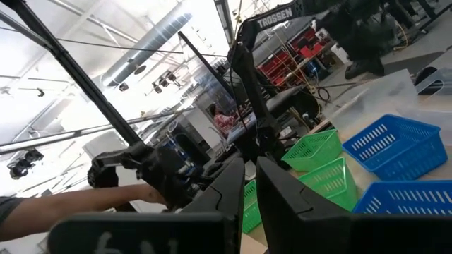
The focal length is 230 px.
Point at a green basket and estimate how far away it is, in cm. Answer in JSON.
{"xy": [306, 159], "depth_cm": 58.9}
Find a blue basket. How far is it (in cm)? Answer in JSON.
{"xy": [399, 141], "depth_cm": 47.0}
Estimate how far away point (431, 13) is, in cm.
423.7
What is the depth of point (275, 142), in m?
0.761
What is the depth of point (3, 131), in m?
3.005
